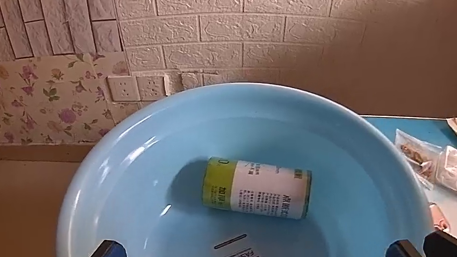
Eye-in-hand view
How far away does the green-capped can sit from the point where this was shot? I need it in cm. Round it.
26 cm
How long is the green-capped can from one end to the other? I need it in cm. Round it.
9 cm
How wide is the green-capped can from the gripper's point of view? I need it in cm. Round it.
4 cm
